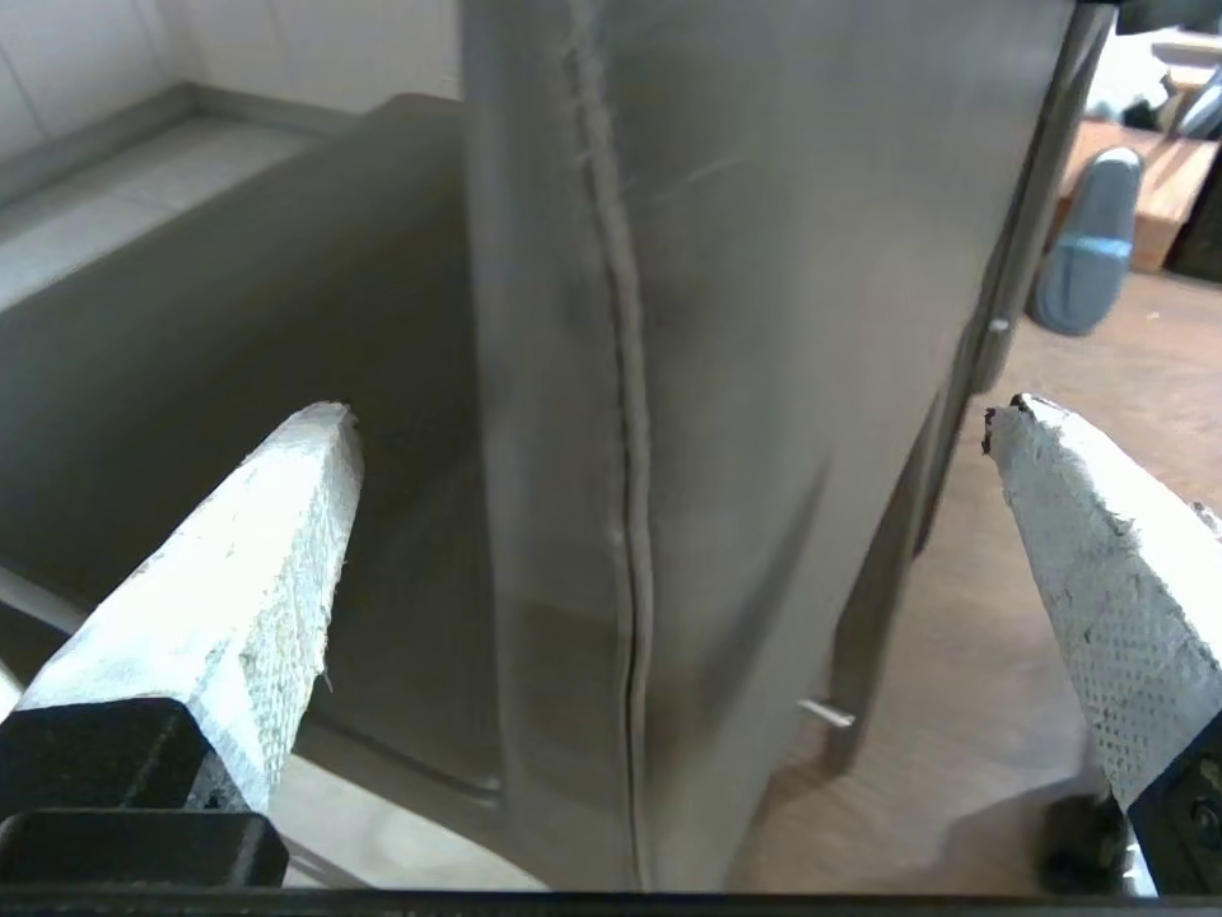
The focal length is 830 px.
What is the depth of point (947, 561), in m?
1.015
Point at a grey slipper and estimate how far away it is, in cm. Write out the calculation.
Pixel: (1088, 263)
Edge pixels: (1061, 333), (1130, 150)
Size in the image = √((1130 − 1061)² + (333 − 150)²) = 196 px
Real size ≈ 28.8 cm
Distance = focal length × real size / size in the image = 830 × 28.8 / 196 = 122.0 cm
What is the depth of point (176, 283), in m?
0.421
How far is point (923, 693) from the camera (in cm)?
88.2
